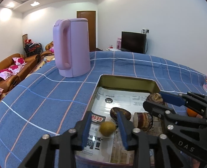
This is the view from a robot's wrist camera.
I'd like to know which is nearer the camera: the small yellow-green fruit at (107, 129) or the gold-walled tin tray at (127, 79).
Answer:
the small yellow-green fruit
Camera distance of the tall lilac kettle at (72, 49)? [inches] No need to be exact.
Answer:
11 inches
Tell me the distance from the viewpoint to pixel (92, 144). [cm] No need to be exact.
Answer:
12 centimeters
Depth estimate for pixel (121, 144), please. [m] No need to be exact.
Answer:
0.12 meters
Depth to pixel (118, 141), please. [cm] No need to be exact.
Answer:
13 centimeters
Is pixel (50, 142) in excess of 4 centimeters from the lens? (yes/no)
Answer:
yes
